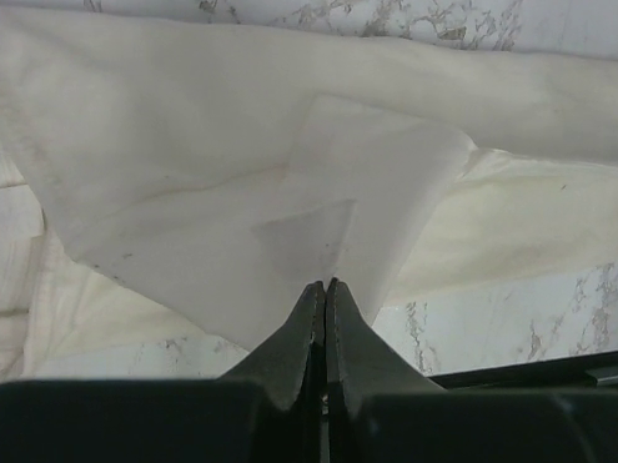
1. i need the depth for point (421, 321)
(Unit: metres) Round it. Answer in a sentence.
In camera coordinates, point (421, 321) has a depth of 0.44 meters.
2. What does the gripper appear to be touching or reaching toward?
The pale cloth
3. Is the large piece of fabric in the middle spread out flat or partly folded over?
Partly folded over
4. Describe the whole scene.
A large, pale cream or white cloth lies across a white surface with grey marbled markings. Black gripper fingers point in from the bottom of the view, and more pale material is partly visible at the left edge. Part of a dark object shows at the lower right.
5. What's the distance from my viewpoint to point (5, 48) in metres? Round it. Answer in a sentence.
Looking through the camera, point (5, 48) is about 0.26 meters away.
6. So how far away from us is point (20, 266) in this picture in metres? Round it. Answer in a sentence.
The camera is separated from point (20, 266) by 0.30 meters.
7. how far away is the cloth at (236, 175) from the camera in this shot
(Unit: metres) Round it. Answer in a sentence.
The camera is separated from the cloth at (236, 175) by 0.32 meters.
